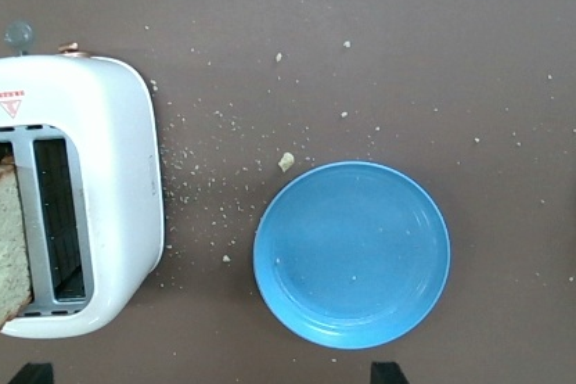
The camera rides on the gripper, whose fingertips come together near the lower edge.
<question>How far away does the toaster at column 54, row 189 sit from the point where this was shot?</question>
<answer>Approx. 43.5 centimeters.</answer>
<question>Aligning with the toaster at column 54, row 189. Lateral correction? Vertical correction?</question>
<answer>14.8 centimeters to the left, then 2.3 centimeters up.</answer>
